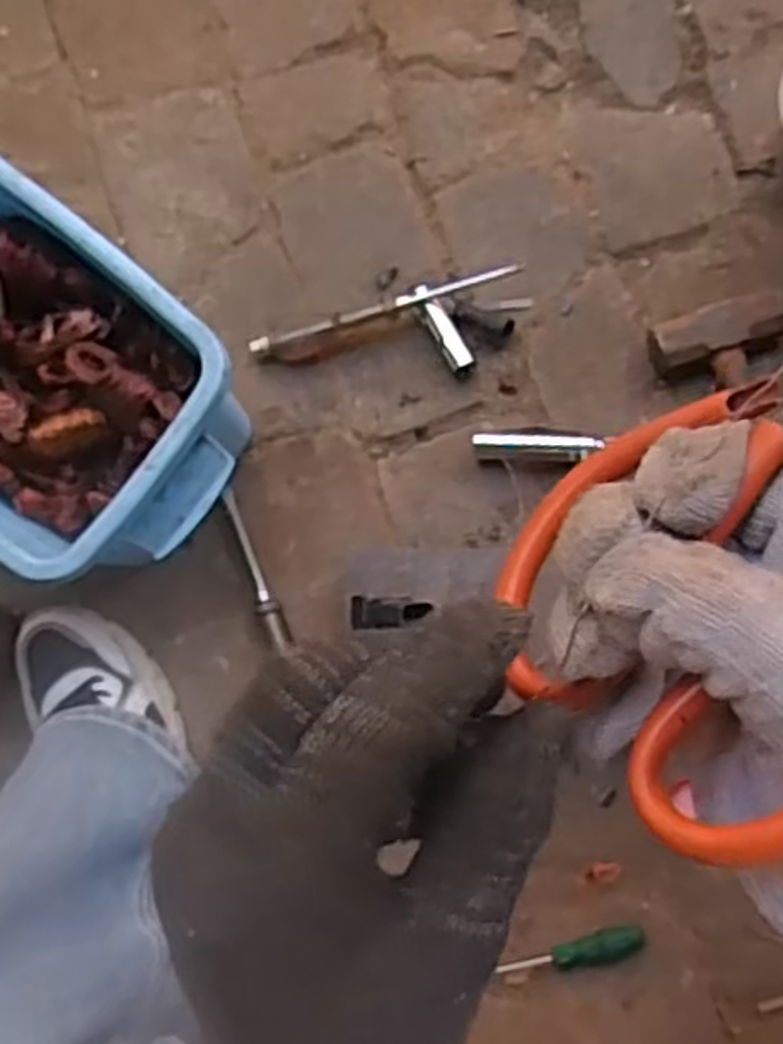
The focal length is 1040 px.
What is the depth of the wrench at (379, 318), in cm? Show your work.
Opposite edges: (249, 354), (519, 267)
Physical span across the view: about 21.6 cm
Apparent span = sqrt((519 - 249)^2 + (354 - 267)^2) = 284 px
Distance from the camera = focal length * physical span / apparent span = 1040 * 21.6 / 284 = 79.1 cm
